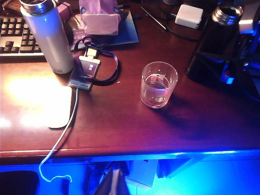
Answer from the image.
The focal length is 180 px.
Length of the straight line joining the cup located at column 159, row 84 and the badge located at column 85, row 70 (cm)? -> 20.6 cm
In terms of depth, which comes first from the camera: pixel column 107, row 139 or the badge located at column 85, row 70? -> pixel column 107, row 139
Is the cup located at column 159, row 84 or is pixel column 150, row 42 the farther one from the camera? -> pixel column 150, row 42
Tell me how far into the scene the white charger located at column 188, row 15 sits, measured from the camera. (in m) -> 0.607 m
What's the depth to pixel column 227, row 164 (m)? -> 1.195 m
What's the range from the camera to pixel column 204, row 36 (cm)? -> 40.7 cm
